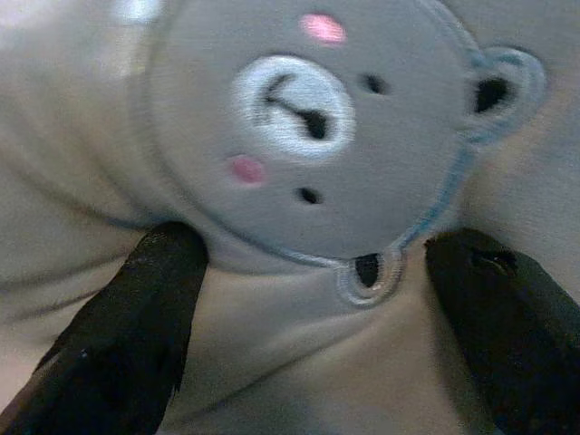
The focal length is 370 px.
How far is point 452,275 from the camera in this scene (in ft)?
0.28

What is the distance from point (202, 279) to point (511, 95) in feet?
0.26

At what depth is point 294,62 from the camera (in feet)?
0.24

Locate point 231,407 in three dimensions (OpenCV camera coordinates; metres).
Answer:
(-0.015, 0.046, 0.090)

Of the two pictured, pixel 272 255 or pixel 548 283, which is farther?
pixel 272 255

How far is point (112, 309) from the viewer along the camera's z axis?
62 mm

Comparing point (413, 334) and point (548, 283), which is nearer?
point (548, 283)

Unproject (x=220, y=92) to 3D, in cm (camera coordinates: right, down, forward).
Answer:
(-1.5, -2.5, 7.3)

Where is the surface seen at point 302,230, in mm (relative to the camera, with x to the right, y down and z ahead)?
(2, 3, 87)

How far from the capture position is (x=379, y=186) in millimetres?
83

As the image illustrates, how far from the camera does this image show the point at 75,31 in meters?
0.07

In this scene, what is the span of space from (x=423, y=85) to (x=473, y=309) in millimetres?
48

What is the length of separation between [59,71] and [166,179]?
3.0 cm

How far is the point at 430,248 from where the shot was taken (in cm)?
9.1

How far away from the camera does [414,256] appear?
9.3cm

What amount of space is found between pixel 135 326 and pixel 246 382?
41 mm

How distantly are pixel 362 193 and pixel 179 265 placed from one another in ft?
0.14

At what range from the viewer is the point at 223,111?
75mm

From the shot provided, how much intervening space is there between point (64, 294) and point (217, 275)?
3.6cm

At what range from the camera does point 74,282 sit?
0.09 meters
